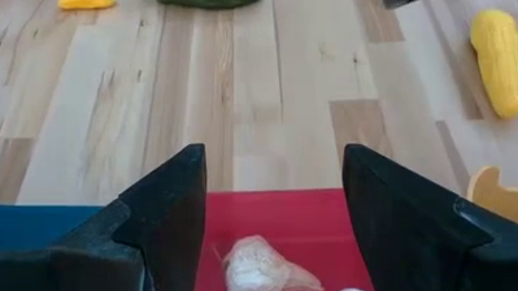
- the red bin at x=322, y=212 horizontal side vs hand: Right
- approach-axis distance from the fingertips to the red bin at x=322, y=212: 135 millimeters
